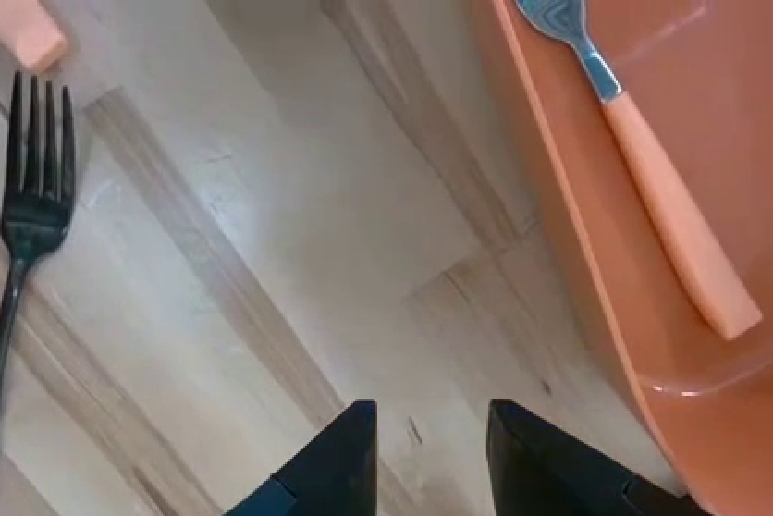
1. Lateral offset, tool tip to the orange-handled fork at 651,167? [metres]
right by 0.092
2. What left-right shift would put the TCP in line with the black fork at 12,278? [metres]
left by 0.160
3. wrist view, how much up or down to line the jaws with the orange-handled fork at 651,167? [metres]
up by 0.033
4. Looking down the gripper's axis, how far ahead of the tips is the orange-handled fork at 651,167? [metres] Leave out the unit.
0.149
5. how far away is the black fork at 12,278 from the camera in this shot
[metres] Leave out the unit.
0.237
